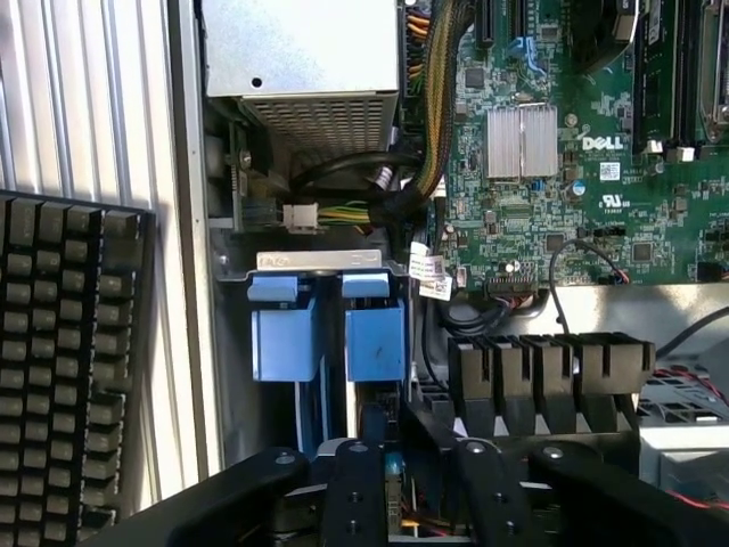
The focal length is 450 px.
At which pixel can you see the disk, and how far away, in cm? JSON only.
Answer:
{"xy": [375, 340], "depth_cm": 16.2}

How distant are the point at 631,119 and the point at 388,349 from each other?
24.4cm

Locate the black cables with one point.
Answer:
(350, 162)

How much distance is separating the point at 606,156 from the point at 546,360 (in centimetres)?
15.2

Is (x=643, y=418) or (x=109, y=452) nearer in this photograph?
(x=643, y=418)

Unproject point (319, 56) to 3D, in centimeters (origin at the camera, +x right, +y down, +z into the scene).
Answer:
(-1.4, -7.2, 14.4)

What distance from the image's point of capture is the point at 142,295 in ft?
1.014

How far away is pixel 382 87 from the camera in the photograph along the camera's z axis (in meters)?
0.145

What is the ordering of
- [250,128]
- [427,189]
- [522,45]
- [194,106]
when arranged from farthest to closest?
[522,45]
[427,189]
[250,128]
[194,106]

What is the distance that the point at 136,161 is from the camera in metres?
0.317

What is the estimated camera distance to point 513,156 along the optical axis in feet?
0.930

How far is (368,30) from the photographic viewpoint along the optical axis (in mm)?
143

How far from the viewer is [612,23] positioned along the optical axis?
0.730 feet

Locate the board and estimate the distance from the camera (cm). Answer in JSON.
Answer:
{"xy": [570, 149], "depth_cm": 29.0}

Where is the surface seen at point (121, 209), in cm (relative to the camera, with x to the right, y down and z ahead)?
(-16.2, -4.6, 29.7)

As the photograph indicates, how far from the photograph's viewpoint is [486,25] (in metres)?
0.280

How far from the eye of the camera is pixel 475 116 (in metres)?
0.288

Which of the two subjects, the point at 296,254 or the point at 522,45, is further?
the point at 522,45

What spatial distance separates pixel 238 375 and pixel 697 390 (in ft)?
0.880

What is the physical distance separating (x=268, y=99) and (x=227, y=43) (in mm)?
21
